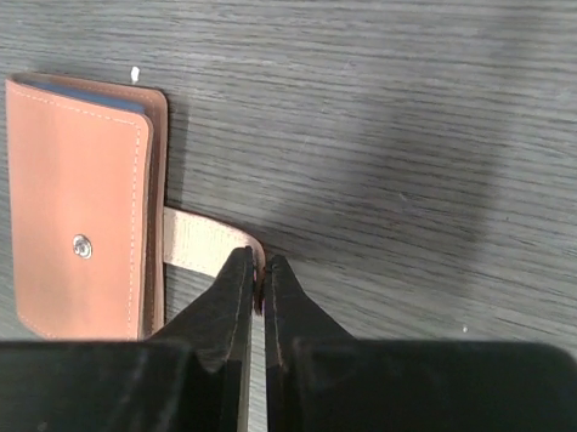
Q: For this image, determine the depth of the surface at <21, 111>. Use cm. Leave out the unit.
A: 16.9
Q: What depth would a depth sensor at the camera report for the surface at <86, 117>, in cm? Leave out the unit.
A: 15.4
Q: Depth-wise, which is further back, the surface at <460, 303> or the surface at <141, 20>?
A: surface at <141, 20>
